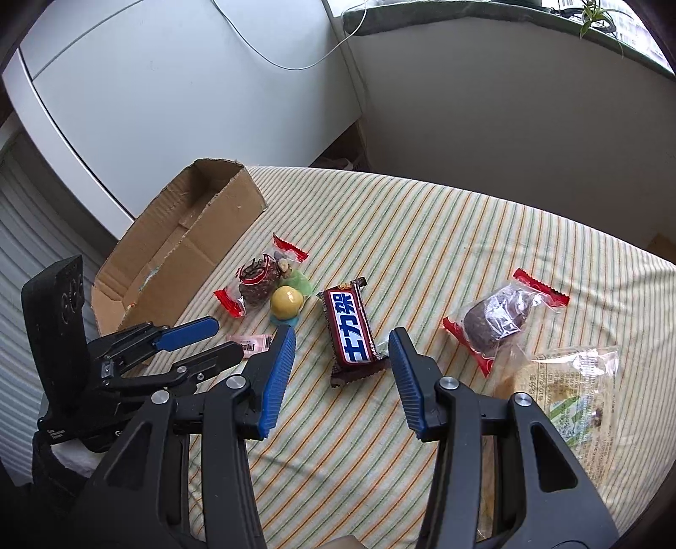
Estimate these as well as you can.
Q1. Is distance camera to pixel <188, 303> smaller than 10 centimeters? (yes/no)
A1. No.

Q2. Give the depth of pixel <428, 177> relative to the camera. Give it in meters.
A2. ~0.685 meters.

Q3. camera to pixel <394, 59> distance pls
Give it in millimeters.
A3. ~439 millimeters.

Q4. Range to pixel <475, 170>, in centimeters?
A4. ~56.5 centimeters.

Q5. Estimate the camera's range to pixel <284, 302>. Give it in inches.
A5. ~7.5 inches.

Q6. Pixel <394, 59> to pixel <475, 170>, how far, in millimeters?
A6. ~340 millimeters.

